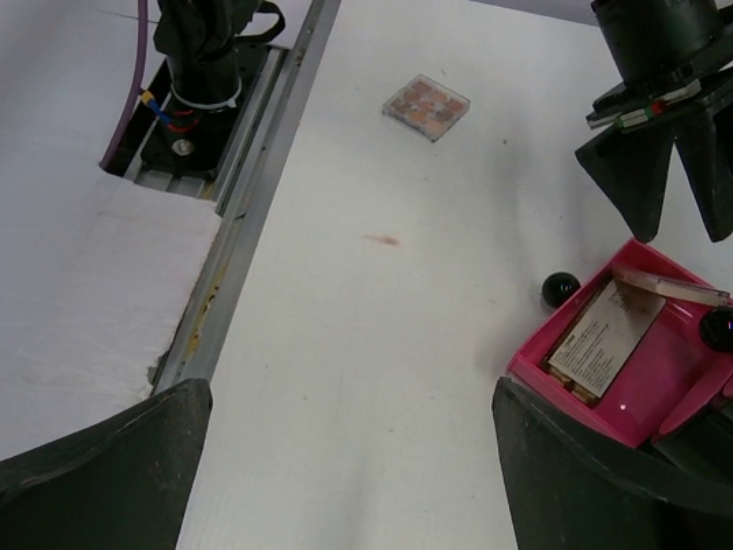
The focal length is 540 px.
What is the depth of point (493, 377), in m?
0.412
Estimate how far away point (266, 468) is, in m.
0.359
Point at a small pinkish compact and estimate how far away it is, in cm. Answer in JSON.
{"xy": [425, 107], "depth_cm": 55.4}
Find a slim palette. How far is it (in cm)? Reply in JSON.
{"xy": [673, 287], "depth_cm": 40.0}
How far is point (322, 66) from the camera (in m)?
0.573
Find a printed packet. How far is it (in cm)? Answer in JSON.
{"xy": [602, 339], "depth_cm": 41.4}
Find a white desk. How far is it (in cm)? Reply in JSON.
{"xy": [346, 272], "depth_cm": 44.5}
